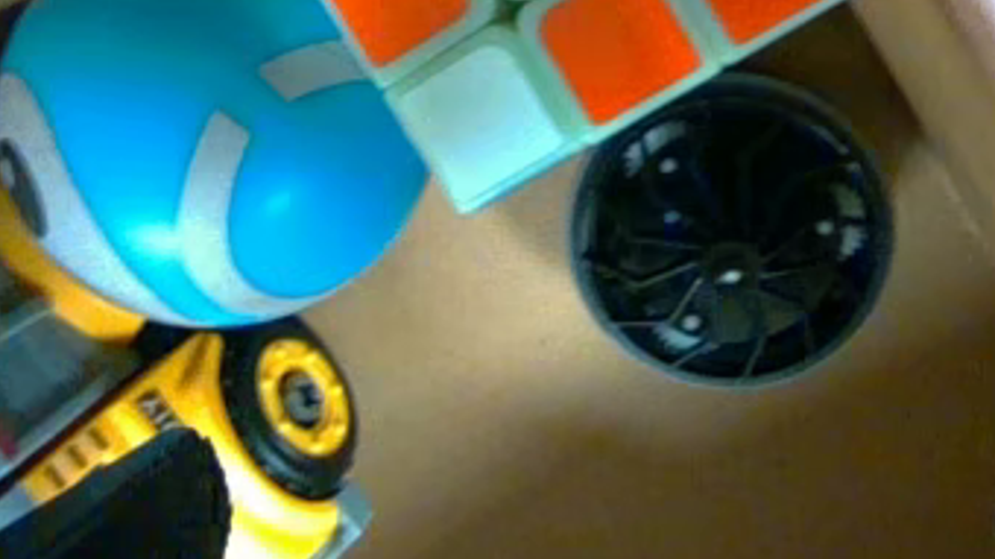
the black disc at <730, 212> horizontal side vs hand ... Right
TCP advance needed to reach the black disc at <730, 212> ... 5.7cm
